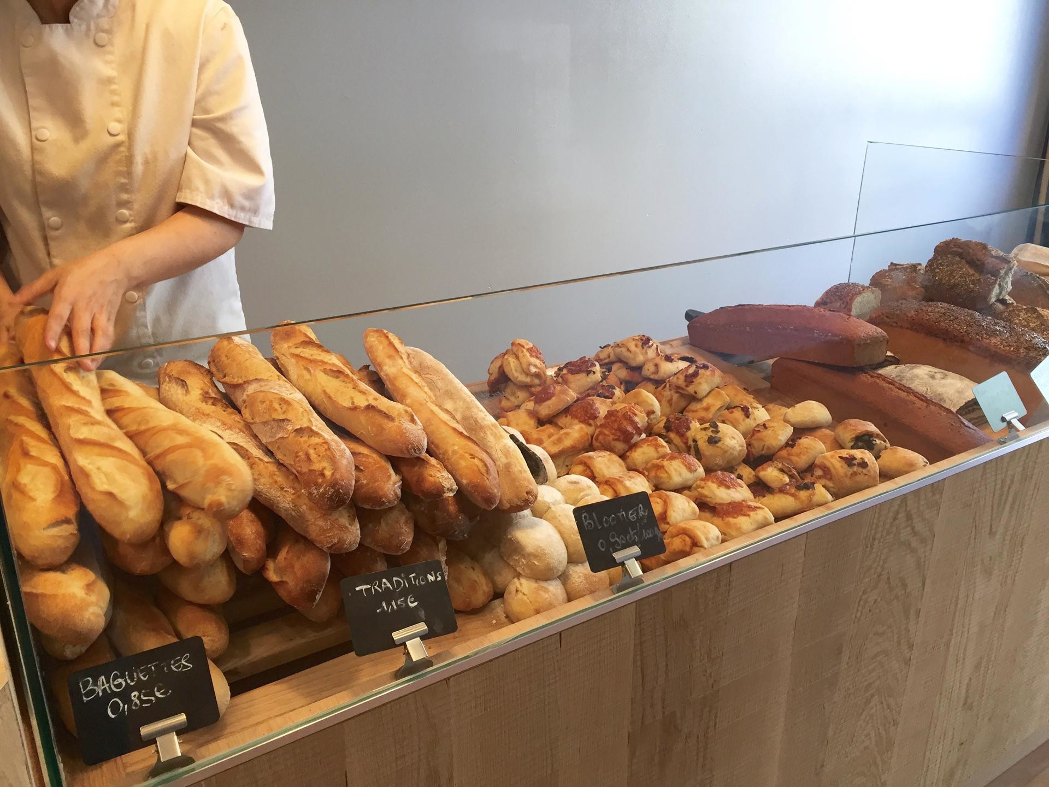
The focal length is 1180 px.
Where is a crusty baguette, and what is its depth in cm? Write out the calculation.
Pixel: (92, 441)
Edges: (23, 315), (147, 539)
Span in the image = sqrt((147 - 23)^2 + (539 - 315)^2) = 256 px
Real span ≈ 27.0 cm
Distance from the camera = focal length * real span / span in the image = 1180 * 27.0 / 256 = 124.5 cm
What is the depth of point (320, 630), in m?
1.370
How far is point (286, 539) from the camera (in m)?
1.320
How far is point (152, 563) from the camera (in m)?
1.246
